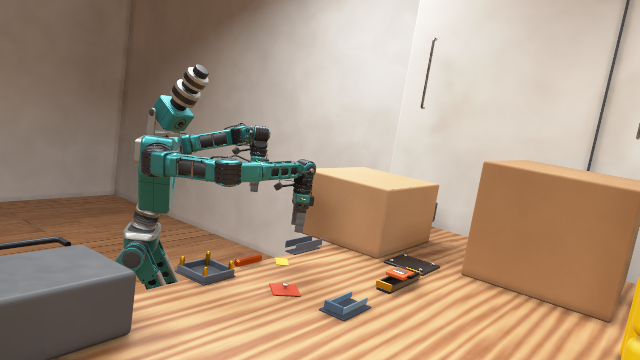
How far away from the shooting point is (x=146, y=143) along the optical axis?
5.826 ft

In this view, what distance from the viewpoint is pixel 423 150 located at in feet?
9.973

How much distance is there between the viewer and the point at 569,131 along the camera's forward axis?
257.6 cm

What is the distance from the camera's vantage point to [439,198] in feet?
9.818

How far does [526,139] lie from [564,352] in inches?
58.73

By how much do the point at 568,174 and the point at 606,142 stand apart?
0.744 meters

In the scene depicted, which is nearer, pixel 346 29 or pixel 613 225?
pixel 613 225

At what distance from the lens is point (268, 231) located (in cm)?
441.6

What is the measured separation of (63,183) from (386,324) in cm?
477.3

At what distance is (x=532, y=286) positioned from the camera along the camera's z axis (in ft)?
6.207

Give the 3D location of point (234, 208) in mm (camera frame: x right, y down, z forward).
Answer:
(-797, 266, 4647)

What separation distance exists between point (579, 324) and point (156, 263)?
161.8 centimetres

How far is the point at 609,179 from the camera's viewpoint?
6.600 feet

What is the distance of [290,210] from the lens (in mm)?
4265

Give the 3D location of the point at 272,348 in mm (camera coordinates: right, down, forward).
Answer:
(-116, 412, 1218)

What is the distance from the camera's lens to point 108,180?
18.557 ft

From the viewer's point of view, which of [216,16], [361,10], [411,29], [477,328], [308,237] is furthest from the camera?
[216,16]

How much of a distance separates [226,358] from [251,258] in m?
0.656

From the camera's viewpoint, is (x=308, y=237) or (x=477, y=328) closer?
(x=477, y=328)

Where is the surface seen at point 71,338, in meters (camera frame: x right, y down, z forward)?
(-0.522, 0.333, 1.047)

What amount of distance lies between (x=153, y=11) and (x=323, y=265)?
4295 mm

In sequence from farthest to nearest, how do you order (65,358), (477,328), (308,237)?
(308,237) > (477,328) > (65,358)

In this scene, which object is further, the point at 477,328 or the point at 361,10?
the point at 361,10
